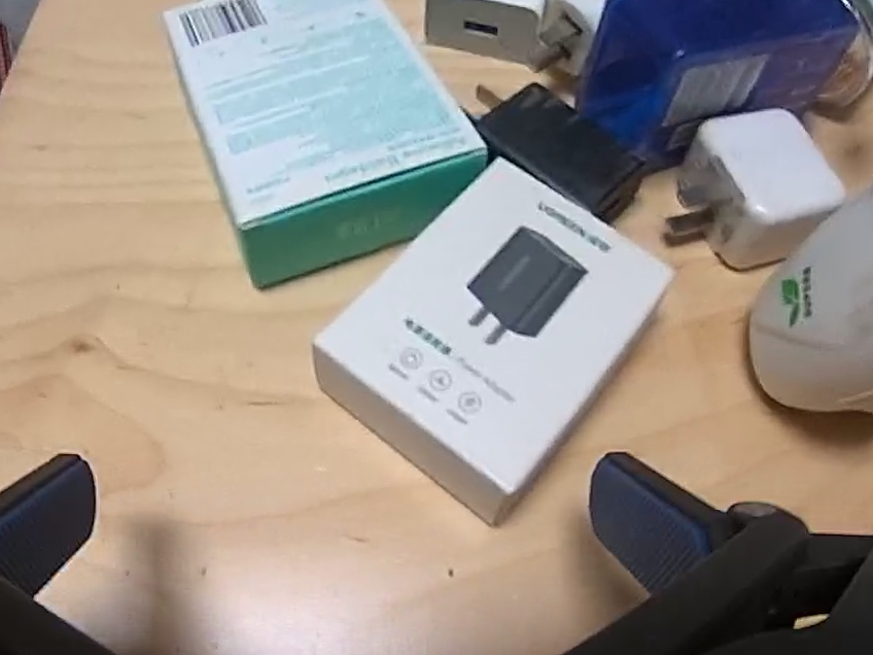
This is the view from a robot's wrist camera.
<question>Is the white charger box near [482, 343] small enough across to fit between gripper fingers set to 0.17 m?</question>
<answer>Yes.</answer>
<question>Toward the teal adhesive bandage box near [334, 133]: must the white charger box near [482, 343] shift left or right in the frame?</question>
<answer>left</answer>
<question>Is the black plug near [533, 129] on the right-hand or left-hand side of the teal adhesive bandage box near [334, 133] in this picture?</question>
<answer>right</answer>
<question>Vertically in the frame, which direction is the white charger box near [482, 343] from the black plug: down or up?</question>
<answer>down</answer>
